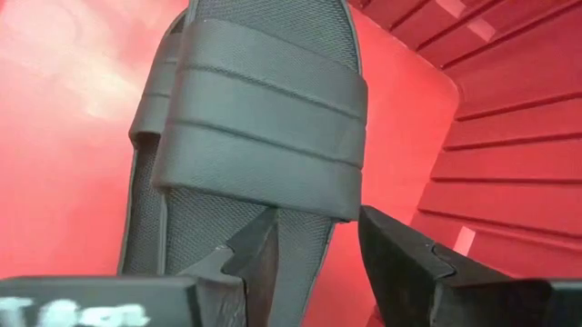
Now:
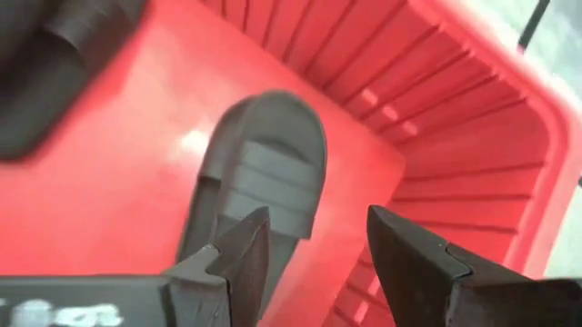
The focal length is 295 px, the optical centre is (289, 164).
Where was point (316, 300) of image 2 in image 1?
[351, 308]
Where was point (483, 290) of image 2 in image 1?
on the gripper
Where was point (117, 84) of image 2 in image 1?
out of view
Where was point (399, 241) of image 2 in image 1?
on the gripper
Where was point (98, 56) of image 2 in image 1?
out of view
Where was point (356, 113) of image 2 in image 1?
[383, 22]
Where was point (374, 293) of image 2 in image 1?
hidden
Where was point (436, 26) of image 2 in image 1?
out of view
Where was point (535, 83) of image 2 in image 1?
out of view
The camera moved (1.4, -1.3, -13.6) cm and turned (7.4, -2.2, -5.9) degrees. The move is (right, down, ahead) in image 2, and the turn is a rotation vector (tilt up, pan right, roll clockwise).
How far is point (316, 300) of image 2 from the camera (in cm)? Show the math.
Same point in image 1: (351, 308)
Lens distortion: small
With the camera's turn undone = (351, 308) rotated by (-7.4, 2.2, 5.9) degrees = (350, 367)
Parallax in y = 367 - 300 = 67 px
Pixels from centre = 367 - 164 = 203 px
Depth = (focal length · move down - pixels from centre · move ahead) / parallax = (295 · (-1.3) - 203 · (-13.6)) / 67 = (-383.5 - (-2760.8)) / 67 = 2377.3 / 67 = 35.5 cm
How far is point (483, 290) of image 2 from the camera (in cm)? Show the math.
Same point in image 1: it moves with the camera, so can't triangulate
Depth ≈ 5.1 cm
